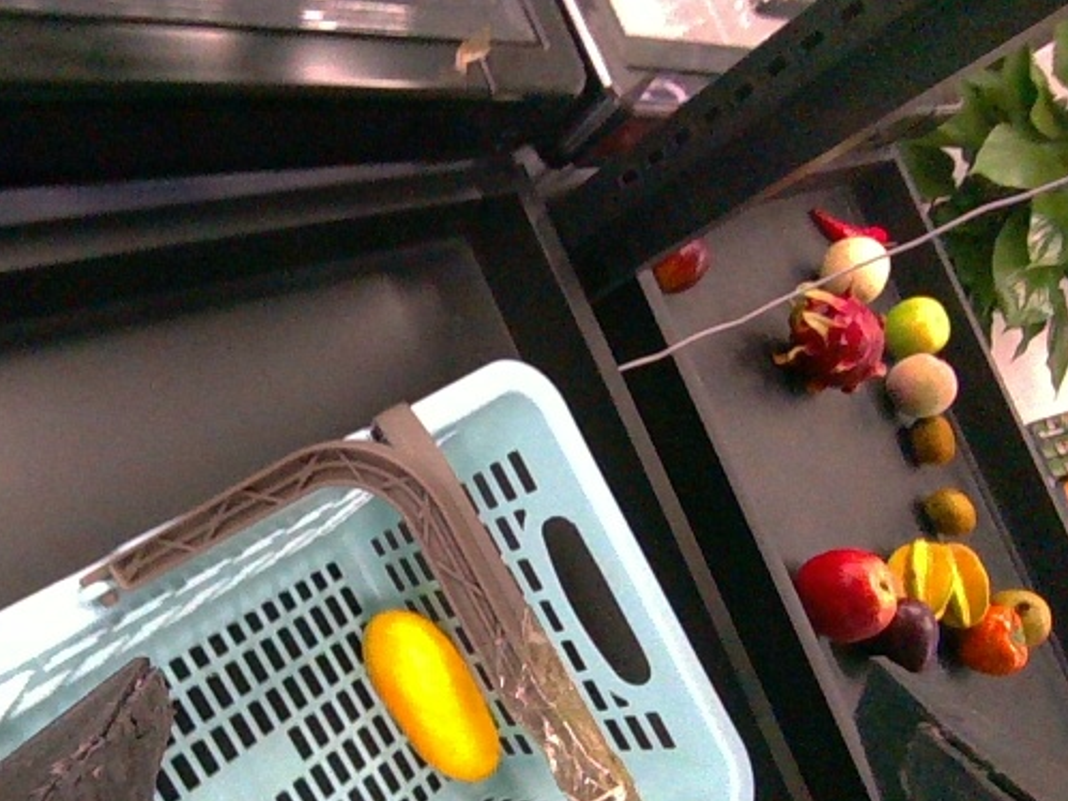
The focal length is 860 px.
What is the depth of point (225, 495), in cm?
25.8
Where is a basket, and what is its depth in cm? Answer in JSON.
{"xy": [679, 748], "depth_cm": 49.6}
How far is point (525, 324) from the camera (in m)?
0.73
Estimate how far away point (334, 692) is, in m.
0.56
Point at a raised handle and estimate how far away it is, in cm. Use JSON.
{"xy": [486, 598], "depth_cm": 24.4}
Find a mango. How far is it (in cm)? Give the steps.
Position in the image: (433, 694)
Edge pixels: (383, 611), (485, 780)
Span in the image = √((485 - 383)² + (780 - 611)²) = 197 px
True span ≈ 12.6 cm
Depth = focal length · true span / span in the image = 860 · 12.6 / 197 = 55.0 cm
